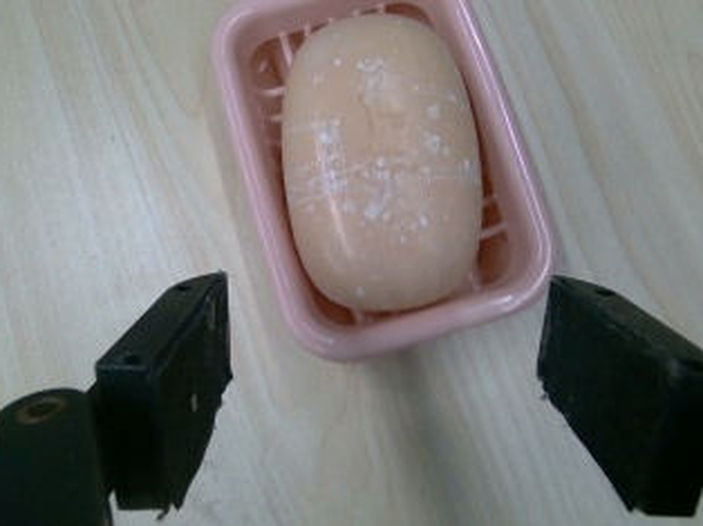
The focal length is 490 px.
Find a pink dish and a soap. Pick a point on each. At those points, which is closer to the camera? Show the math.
Pink dish: at (263, 30), depth ≈ 15.8 cm
Soap: at (379, 130), depth ≈ 13.6 cm
Comparison: 13.6 < 15.8
Closer to the camera: soap
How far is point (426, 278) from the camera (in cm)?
13.6
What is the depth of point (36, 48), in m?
0.194
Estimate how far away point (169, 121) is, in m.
0.187
